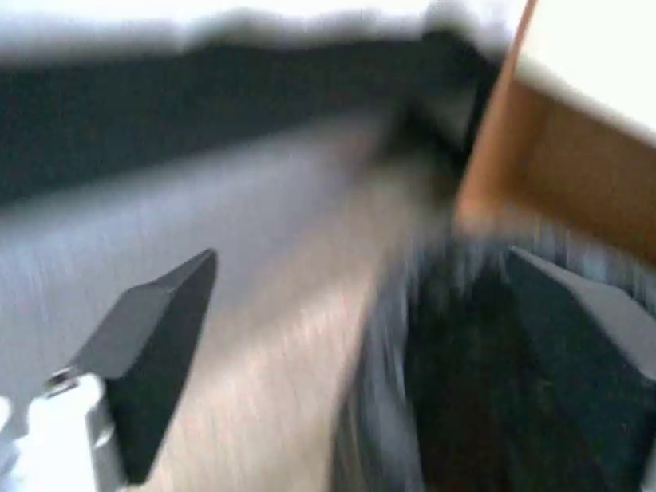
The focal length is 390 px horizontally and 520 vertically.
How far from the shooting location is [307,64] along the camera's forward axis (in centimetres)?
39.3

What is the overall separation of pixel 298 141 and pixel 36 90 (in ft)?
0.863

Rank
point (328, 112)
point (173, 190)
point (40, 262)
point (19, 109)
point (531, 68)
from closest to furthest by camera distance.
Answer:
point (19, 109), point (40, 262), point (173, 190), point (328, 112), point (531, 68)

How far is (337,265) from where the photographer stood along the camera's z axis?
66.5 centimetres

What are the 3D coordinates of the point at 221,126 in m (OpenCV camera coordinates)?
(-0.096, -0.081, 0.356)

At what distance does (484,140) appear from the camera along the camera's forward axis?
2.103 feet

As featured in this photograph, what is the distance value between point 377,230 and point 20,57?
593 millimetres

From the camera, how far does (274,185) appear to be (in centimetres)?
46.5

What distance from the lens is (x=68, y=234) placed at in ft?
0.961

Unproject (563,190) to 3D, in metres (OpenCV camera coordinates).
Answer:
(0.464, -0.081, 0.768)

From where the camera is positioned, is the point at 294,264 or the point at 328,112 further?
the point at 294,264

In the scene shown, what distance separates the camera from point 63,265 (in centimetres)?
29.3

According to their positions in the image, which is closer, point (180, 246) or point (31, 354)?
point (31, 354)

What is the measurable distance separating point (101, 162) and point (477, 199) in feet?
2.045

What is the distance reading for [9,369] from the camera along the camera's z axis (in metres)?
0.285

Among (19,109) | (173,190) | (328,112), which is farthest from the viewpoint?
(328,112)

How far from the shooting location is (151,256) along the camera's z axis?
351 millimetres

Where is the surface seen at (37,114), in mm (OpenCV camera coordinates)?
(-182, -62, 244)

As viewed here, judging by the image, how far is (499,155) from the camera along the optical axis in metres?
0.694

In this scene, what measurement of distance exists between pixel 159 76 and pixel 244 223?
189 mm

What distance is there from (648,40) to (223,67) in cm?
50.7

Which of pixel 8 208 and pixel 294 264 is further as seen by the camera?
pixel 294 264

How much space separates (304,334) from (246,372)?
0.096 meters
